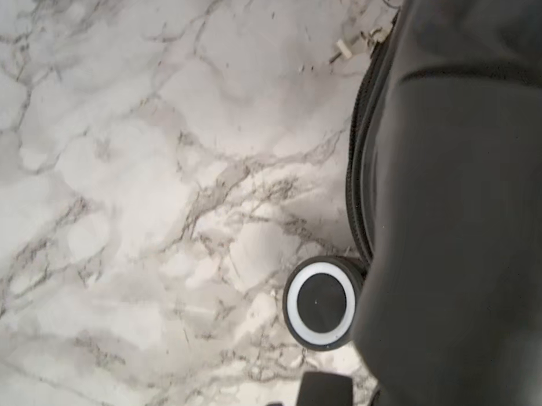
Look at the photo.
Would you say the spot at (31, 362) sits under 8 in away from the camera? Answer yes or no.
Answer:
No
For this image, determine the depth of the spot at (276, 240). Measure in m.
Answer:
Depth: 0.293 m.
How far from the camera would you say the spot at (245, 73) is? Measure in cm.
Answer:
Approximately 29.5 cm.
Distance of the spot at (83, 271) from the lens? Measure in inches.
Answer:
Depth: 13.0 in.
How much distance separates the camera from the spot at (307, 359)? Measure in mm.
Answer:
Approximately 290 mm.
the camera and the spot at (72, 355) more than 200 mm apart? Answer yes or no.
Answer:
Yes
